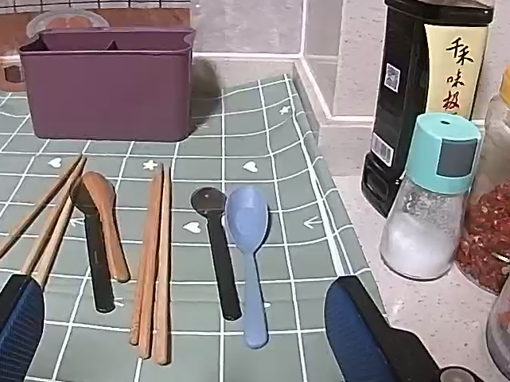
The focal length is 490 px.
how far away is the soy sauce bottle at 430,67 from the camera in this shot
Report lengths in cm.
33.4cm
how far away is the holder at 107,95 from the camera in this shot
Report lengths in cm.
51.7cm
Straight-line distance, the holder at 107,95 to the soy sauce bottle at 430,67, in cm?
32.4cm
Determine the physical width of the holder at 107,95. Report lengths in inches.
7.2in
